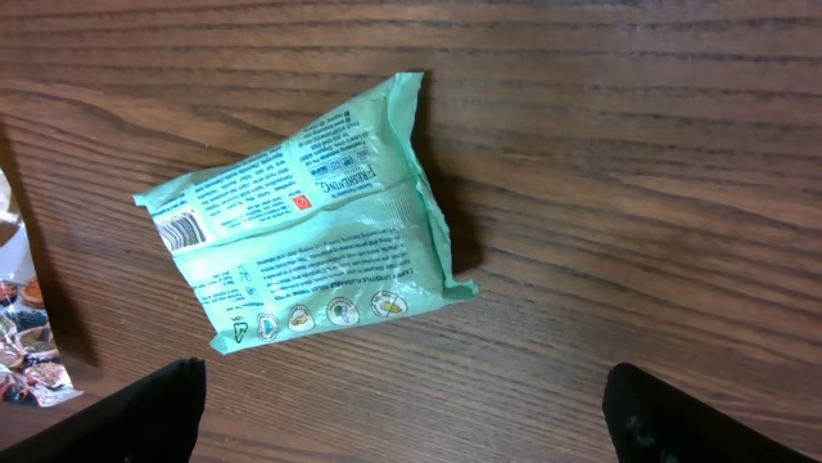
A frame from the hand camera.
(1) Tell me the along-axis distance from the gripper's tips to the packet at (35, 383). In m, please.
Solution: The packet at (35, 383) is 0.092 m ahead.
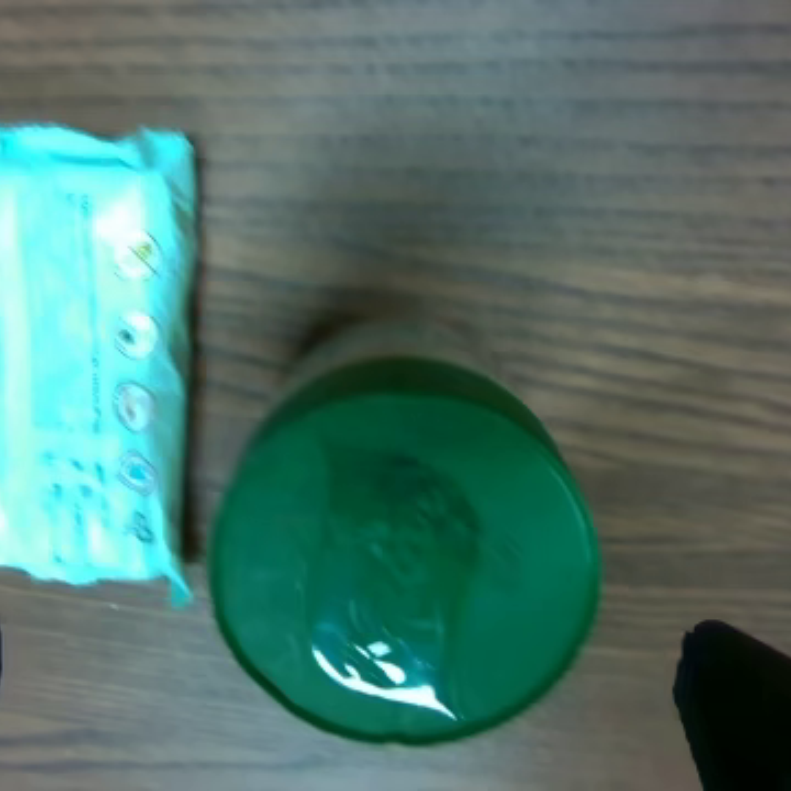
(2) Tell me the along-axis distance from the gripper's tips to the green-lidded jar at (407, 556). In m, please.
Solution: The green-lidded jar at (407, 556) is 0.013 m ahead.
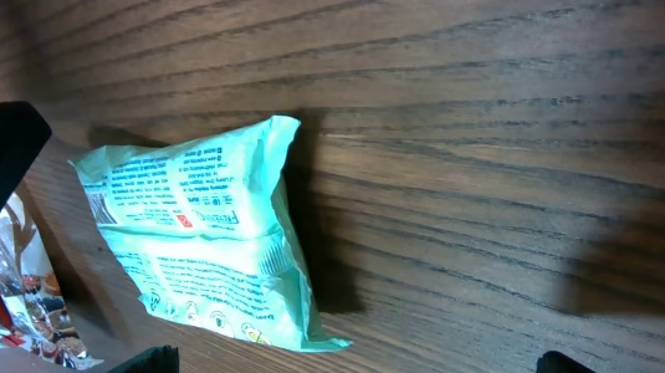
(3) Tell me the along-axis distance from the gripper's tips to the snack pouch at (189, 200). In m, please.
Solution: The snack pouch at (189, 200) is 0.045 m ahead.
